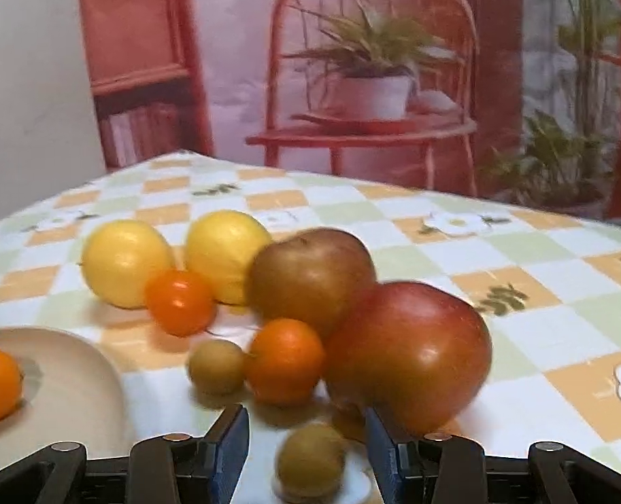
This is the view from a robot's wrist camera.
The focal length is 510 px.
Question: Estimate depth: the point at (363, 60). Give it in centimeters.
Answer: Around 90 cm

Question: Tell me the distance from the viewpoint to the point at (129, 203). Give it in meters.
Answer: Around 0.52 m

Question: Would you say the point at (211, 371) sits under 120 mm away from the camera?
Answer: No

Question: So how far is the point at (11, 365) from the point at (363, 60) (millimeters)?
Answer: Around 844 mm

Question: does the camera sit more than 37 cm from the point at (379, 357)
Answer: No

